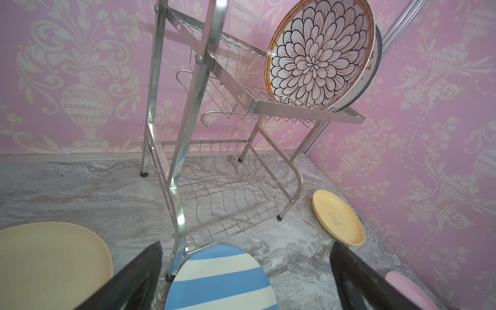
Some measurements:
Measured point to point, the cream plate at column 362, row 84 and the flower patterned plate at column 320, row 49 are 9.8 cm apart.
